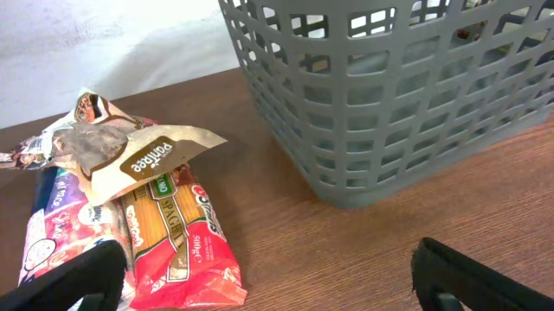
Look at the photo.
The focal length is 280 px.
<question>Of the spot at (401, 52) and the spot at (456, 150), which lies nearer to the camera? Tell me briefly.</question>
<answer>The spot at (401, 52) sits closer.</answer>
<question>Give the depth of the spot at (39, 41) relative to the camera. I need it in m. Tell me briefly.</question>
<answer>I'd estimate 0.478 metres.</answer>
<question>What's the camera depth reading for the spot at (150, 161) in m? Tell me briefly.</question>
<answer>Roughly 0.287 metres.</answer>
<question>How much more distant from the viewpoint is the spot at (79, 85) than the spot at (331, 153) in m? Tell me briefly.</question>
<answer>Close to 0.308 metres.</answer>
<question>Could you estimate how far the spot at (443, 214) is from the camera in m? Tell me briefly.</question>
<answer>The camera is 0.272 metres from the spot at (443, 214).</answer>
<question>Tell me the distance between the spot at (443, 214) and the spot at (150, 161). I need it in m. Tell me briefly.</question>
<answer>approx 0.297 metres</answer>
